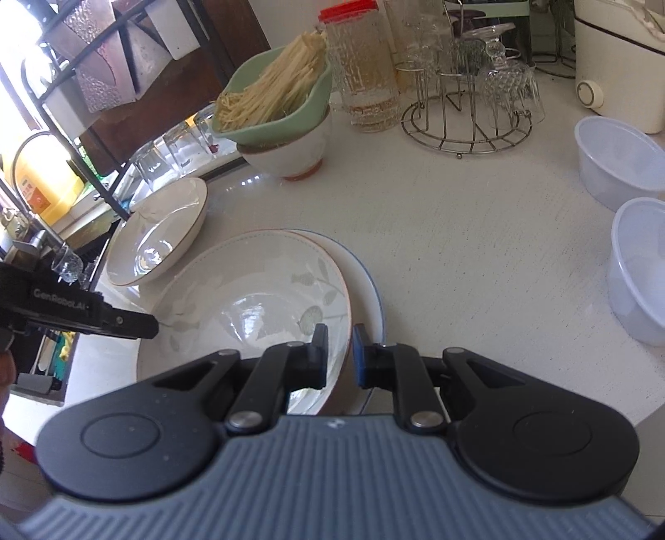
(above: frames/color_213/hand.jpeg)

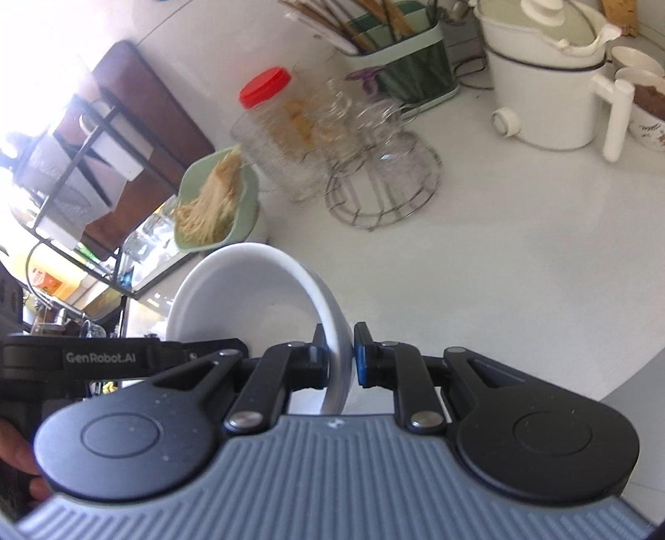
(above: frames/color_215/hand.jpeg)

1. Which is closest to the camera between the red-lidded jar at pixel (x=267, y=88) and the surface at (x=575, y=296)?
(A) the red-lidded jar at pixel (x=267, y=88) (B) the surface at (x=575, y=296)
B
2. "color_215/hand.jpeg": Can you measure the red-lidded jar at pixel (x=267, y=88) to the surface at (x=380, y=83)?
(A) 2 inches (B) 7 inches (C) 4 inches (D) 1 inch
B
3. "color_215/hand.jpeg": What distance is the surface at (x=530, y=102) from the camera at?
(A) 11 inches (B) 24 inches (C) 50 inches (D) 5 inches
A
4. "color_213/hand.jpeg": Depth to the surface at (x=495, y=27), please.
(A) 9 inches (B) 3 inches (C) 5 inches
A
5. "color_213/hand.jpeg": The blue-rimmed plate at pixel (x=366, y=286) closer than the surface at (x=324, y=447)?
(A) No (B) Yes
A
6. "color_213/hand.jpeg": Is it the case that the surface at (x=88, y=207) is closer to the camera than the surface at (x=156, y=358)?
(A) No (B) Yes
A
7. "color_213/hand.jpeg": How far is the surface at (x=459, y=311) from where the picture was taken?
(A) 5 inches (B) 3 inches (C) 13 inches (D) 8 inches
D
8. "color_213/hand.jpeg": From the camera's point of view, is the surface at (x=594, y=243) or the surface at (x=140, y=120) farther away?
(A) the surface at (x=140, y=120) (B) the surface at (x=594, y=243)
A
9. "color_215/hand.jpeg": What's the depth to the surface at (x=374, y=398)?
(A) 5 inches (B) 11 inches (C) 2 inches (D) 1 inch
B
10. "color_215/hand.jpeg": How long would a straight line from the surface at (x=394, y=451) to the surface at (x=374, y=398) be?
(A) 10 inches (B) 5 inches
A
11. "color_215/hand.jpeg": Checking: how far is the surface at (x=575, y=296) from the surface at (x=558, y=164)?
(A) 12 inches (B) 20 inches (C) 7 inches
C
